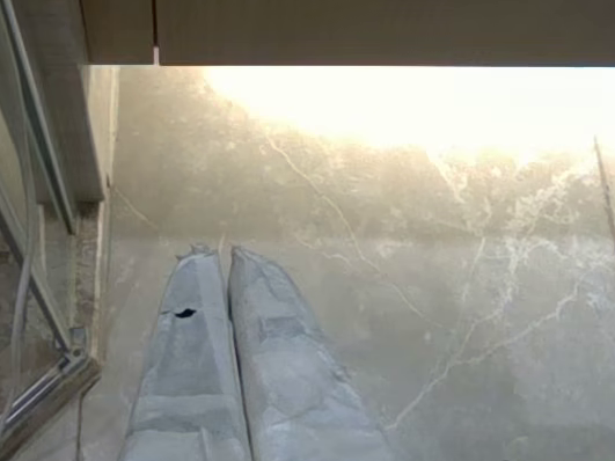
The camera's distance to pixel (79, 33) comes out to 0.60 m.
In this image, the depth of pixel (217, 28) is roughly 0.65 m.
Of pixel (405, 101) and pixel (55, 9), the camera is closer to pixel (55, 9).
The distance separating pixel (55, 9) and pixel (29, 129) is roughly 0.09 m.
In this image, the depth of pixel (566, 241) is roughly 0.91 m.
The depth of pixel (29, 129) is 0.57 m.
Relative to the camera, pixel (425, 6) sits at a depth of 0.66 m.
